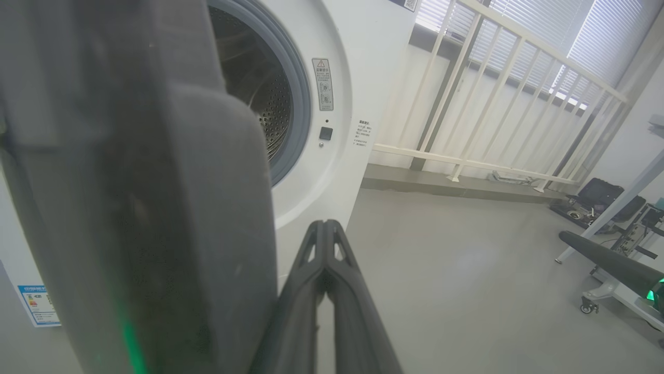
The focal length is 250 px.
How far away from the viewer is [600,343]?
0.837 meters

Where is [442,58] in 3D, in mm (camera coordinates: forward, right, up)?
(1406, 612, 782)

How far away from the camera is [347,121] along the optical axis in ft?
1.502

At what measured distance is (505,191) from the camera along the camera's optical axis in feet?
6.025

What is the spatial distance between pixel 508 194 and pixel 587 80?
99.2 cm

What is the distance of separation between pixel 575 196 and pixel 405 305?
7.638 feet

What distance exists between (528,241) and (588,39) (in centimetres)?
164.6

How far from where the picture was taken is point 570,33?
167.7 cm

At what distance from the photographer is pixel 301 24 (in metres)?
0.371

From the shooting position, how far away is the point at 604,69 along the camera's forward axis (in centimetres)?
193.1

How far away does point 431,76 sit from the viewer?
1449mm

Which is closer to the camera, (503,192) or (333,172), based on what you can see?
(333,172)

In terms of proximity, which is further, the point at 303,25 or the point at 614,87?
the point at 614,87

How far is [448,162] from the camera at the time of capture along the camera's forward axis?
1679mm

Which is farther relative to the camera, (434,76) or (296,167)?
(434,76)

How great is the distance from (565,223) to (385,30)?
2.265 meters

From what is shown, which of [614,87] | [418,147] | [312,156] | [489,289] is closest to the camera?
[312,156]

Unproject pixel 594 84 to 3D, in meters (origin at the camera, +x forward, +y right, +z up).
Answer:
(1.786, 1.930, 0.845)

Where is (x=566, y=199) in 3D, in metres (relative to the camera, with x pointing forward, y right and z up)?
(2.110, 1.979, -0.007)

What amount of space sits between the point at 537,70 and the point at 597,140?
1.211 metres

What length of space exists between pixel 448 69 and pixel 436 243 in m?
0.996

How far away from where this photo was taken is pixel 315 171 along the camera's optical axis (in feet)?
1.639

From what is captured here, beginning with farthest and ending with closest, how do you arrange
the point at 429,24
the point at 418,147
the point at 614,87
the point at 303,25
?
the point at 614,87 > the point at 418,147 > the point at 429,24 > the point at 303,25
